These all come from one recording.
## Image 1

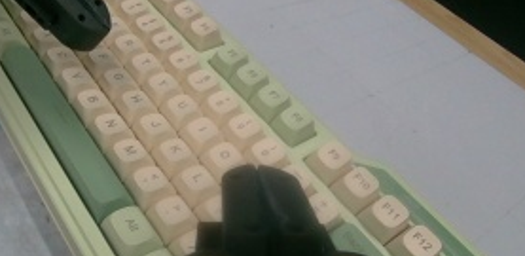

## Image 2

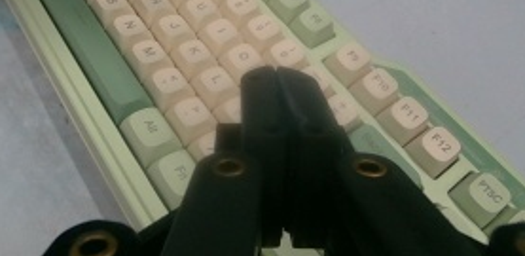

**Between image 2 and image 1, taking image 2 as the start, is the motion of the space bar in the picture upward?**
no

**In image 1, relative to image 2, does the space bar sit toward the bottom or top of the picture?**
bottom

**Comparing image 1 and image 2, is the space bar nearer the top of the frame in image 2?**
yes

